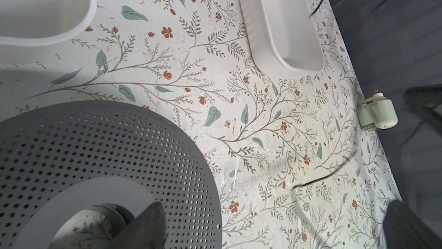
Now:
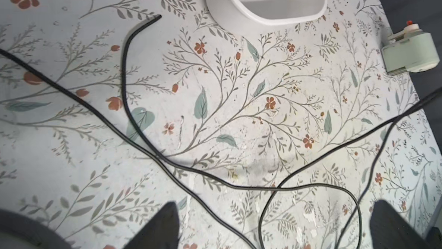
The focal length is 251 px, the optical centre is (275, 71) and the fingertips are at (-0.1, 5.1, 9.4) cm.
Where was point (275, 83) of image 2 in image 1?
[287, 113]
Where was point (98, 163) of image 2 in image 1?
[192, 133]
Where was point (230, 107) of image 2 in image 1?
[261, 121]
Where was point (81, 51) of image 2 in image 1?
[189, 66]
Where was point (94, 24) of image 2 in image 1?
[195, 53]
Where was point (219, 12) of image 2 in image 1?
[260, 59]
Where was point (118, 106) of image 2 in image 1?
[203, 102]
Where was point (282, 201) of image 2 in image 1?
[289, 195]
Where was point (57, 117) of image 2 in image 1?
[176, 100]
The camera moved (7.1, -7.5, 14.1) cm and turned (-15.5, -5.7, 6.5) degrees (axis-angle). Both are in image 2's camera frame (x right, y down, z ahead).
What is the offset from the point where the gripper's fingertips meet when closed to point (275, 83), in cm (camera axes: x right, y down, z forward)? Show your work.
Match in image 1: (287, 113)
Lens distortion: small, but non-square pixels can throw off triangulation
Estimated depth ≈ 33.1 cm
Right of the camera ≈ 0.0 cm
Down from the camera ≈ 1.4 cm
From the fingertips = (right, down, depth) - fingertips = (0.0, 1.4, 33.1) - (-0.1, 5.1, 9.4) = (0.1, -3.7, 23.7) cm
Between the fingers? no
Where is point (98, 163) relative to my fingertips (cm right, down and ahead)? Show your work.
Match in image 1: (192, 133)
Lens distortion: small
Corrected for the turn = (192, 133) rotated by (15.5, 5.7, -6.5) degrees = (224, 70)
Parallax in x = 224 - 98 = 126 px
Pixels from centre = 224 - 275 = -51 px
Depth = (focal length * move right - pixels from centre * move ahead) / parallax = (251 * 7.1 - (-51) * 14.1) / 126 = (1782.1 - (-719.1)) / 126 = 2501.2 / 126 = 19.9 cm
Right of the camera ≈ -14.0 cm
Down from the camera ≈ 6.8 cm
From the fingertips = (right, down, depth) - fingertips = (-14.0, 6.8, 19.9) - (-0.1, 5.1, 9.4) = (-13.9, 1.7, 10.5) cm
Between the fingers? no
